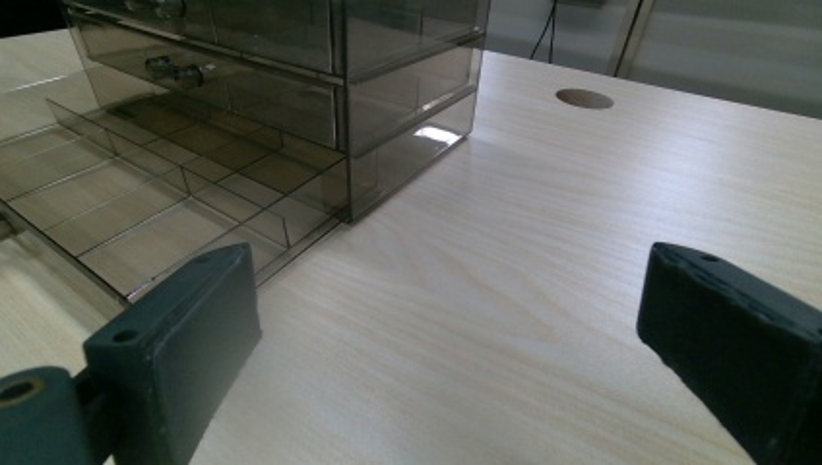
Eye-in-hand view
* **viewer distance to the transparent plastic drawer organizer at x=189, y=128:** 28.0 cm.
